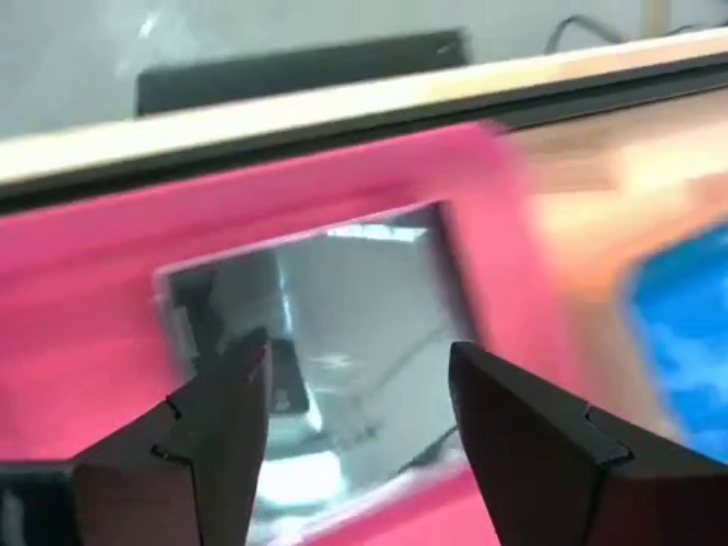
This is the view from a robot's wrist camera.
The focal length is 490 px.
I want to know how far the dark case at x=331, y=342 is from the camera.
9.3 inches
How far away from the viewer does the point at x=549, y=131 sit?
11.6 inches
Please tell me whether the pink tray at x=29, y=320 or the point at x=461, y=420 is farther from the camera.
The pink tray at x=29, y=320
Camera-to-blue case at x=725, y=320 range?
10.9 inches
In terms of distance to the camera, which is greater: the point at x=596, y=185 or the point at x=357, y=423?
The point at x=596, y=185
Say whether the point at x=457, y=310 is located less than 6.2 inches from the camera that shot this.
No
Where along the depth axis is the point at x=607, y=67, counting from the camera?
12.1 inches
